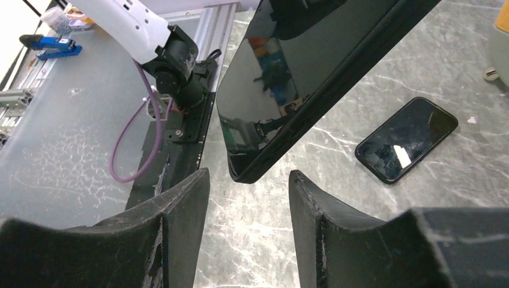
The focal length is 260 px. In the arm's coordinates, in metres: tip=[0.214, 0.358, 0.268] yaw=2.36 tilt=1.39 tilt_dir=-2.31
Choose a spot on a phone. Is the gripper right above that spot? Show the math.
Phone: at (403, 140)
Spot straight below the gripper: (249, 175)
Offset right in the picture ≈ 0.175 m
Offset up in the picture ≈ 0.139 m
Picture right, in the arm's axes = (cos(yaw), sin(yaw)) = (cos(2.36), sin(2.36)) = (-0.710, 0.704)
Picture up, in the arm's axes = (-sin(yaw), cos(yaw)) = (-0.704, -0.710)
Move = offset right × picture right + offset up × picture up = 0.175 × (-0.710, 0.704) + 0.139 × (-0.704, -0.710) = (-0.222, 0.025) m
Target = tip + move = (0.214, 0.358) + (-0.222, 0.025) = (-0.008, 0.383) m
Length of the move = √((-0.222)² + 0.025²) = 0.223 m
Lined up (within 0.02 m)? 0.223 ≥ 0.02, so no
